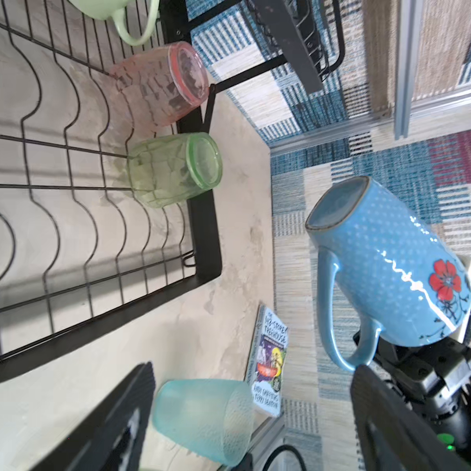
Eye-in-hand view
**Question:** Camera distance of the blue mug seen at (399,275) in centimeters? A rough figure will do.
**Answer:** 17 cm

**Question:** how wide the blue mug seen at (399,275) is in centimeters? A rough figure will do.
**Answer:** 9 cm

